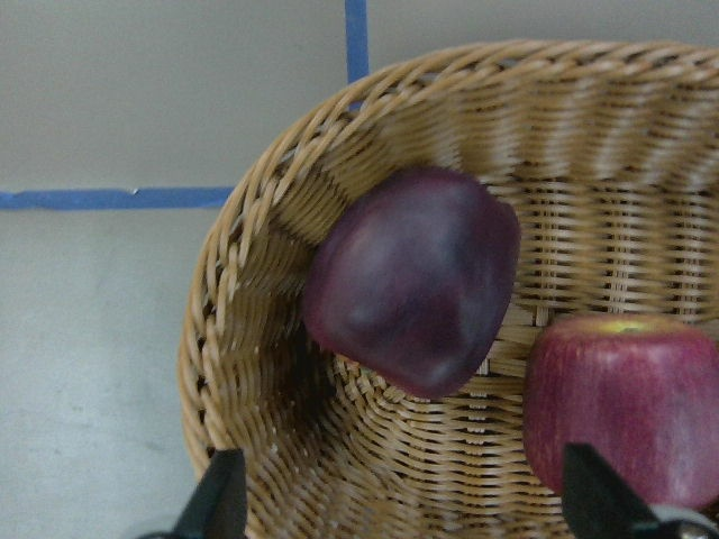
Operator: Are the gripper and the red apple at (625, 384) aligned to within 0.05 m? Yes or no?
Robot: no
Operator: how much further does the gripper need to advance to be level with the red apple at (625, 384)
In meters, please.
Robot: 0.032 m
